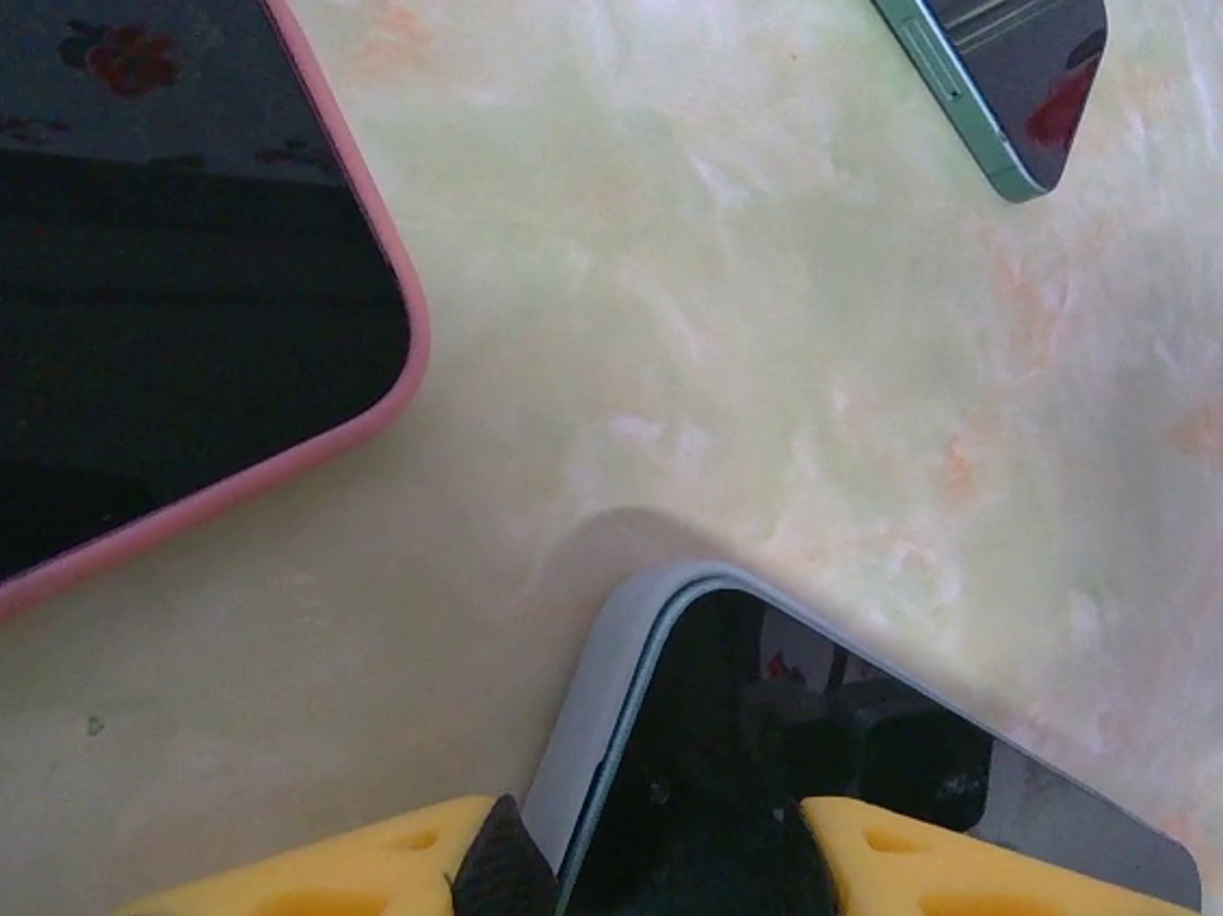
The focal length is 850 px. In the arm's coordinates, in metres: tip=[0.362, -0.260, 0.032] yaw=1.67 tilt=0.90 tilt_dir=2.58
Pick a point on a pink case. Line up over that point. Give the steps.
Pink case: pixel (143, 282)
Spot straight below the gripper: (620, 778)
Offset right in the image ≈ -0.054 m
Offset up in the image ≈ 0.047 m
Image right, in the arm's axes = (cos(yaw), sin(yaw)) = (cos(1.67), sin(1.67)) = (-0.099, 0.995)
Image up, in the arm's axes = (-sin(yaw), cos(yaw)) = (-0.995, -0.099)
Move = offset right × image right + offset up × image up = -0.054 × (-0.099, 0.995) + 0.047 × (-0.995, -0.099) = (-0.041, -0.058) m
Target = tip + move = (0.362, -0.260) + (-0.041, -0.058) = (0.321, -0.318) m
Length of the move = √((-0.041)² + (-0.058)²) = 0.071 m
Lined up already (within 0.02 m)? 0.071 ≥ 0.02, so no
